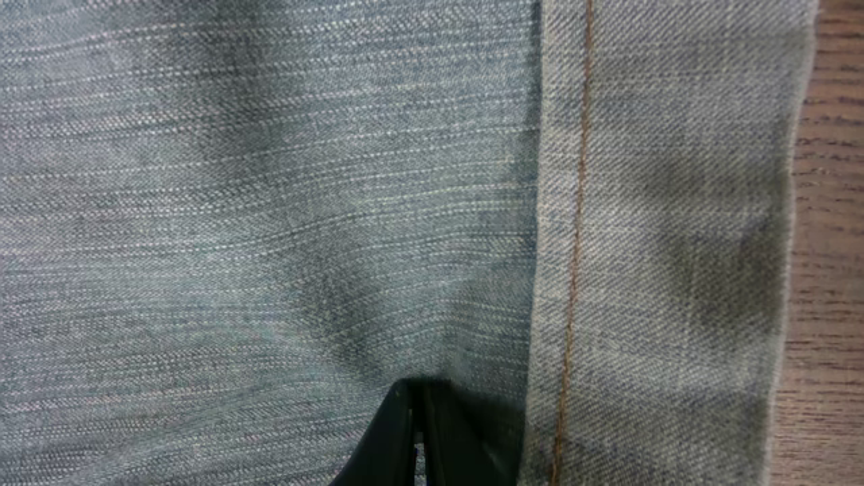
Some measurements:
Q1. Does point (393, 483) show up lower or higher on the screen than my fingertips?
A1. Lower.

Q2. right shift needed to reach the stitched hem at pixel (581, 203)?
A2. Yes.

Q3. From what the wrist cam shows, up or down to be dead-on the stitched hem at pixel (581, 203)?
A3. up

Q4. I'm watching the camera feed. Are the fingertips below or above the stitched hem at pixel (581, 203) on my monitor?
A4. Below.

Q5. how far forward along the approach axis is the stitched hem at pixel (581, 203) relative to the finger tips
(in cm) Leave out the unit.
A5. 0.8

